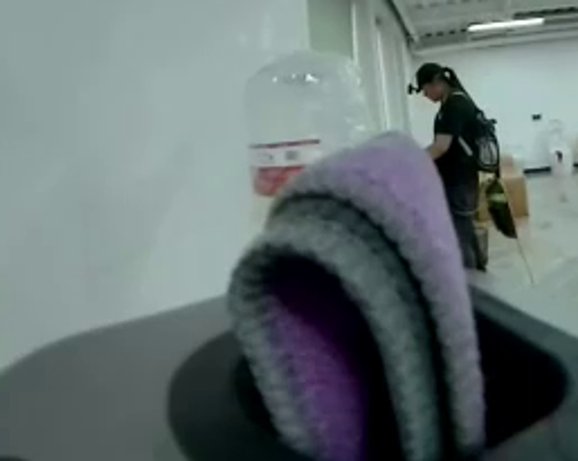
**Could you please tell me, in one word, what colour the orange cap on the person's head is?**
Black

**distance camera the point at [264, 196]**
2.2 ft.

**The point at [345, 1] further away than the bottle at [297, 124]? Answer yes or no.**
Yes.

**The point at [201, 194] or the point at [351, 5]: which one is farther away from the camera?**
The point at [351, 5].

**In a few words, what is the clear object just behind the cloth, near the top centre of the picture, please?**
A clear plastic bottle

**Verify: the point at [480, 131] has smaller depth from the camera than the point at [567, 257]. Answer yes or no.**
Yes.

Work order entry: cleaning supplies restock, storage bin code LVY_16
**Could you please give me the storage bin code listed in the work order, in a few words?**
LVY_16

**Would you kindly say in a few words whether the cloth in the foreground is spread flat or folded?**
Folded over

